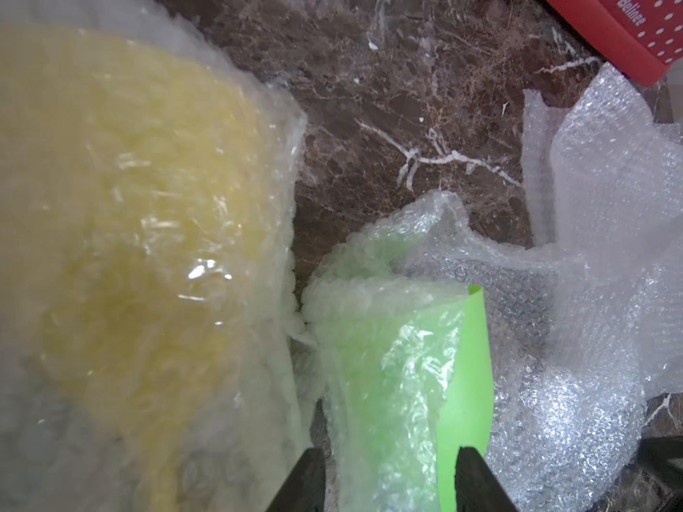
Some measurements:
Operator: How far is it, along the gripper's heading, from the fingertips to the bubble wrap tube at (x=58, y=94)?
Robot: 1.0 in
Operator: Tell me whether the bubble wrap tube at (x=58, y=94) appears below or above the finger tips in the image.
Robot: above
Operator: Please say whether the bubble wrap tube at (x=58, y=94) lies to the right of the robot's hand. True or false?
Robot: false
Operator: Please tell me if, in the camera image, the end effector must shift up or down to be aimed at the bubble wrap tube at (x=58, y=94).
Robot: up
